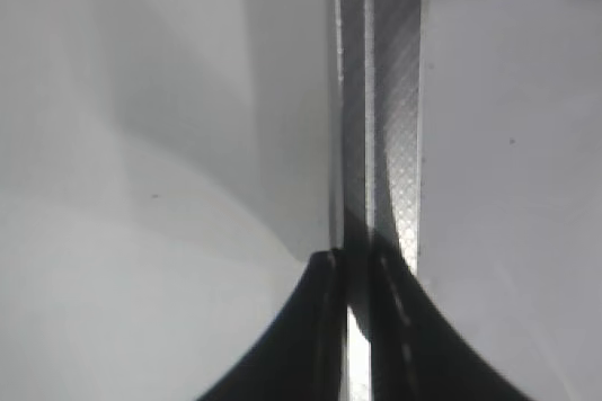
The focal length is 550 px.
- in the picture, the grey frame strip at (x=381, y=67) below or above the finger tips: Above.
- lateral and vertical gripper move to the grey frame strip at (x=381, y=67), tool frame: Right 4 mm / up 50 mm.
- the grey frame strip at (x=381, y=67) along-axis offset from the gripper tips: 15 mm.
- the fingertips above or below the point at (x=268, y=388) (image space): Above.
